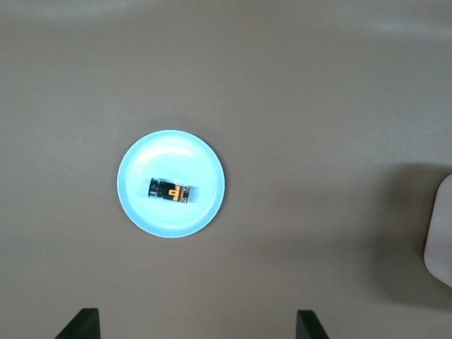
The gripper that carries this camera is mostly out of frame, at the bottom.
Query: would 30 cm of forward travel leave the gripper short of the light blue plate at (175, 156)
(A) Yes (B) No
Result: A
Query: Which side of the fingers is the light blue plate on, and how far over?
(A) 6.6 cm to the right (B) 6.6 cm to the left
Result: B
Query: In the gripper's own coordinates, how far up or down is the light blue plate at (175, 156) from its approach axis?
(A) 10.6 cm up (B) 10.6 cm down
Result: A
